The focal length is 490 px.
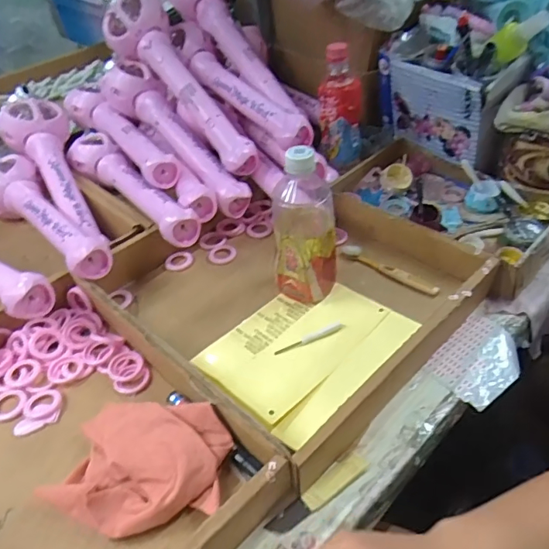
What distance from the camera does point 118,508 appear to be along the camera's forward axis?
416 millimetres

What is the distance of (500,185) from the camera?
700 millimetres

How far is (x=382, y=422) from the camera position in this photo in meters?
0.48

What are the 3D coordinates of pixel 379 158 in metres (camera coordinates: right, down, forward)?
(0.166, -0.182, 0.775)

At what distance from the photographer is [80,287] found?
1.918ft

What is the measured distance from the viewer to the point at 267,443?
41.0cm

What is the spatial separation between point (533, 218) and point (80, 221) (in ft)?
1.99

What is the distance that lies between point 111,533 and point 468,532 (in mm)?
277

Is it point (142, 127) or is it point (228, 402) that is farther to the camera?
point (142, 127)

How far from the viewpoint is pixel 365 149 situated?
798mm

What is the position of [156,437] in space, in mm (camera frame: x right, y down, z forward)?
(-107, 148, 446)

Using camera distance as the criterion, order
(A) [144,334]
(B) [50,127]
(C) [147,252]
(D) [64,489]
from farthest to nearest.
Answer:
(B) [50,127], (C) [147,252], (A) [144,334], (D) [64,489]

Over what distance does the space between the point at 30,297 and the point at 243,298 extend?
24.0 centimetres

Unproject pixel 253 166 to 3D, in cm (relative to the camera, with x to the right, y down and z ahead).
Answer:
(-2.9, -15.1, 69.4)

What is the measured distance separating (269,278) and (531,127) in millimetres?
397

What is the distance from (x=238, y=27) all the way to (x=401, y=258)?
0.46m

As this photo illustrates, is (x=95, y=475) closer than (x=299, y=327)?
Yes

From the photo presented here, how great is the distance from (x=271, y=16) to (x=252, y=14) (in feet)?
0.25

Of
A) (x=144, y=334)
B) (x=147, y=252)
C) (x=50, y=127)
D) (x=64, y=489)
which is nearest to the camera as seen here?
(x=64, y=489)

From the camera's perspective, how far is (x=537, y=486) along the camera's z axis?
347 mm

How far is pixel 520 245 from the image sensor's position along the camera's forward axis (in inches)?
24.63

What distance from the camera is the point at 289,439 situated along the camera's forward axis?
467 millimetres

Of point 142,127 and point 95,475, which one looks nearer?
point 95,475
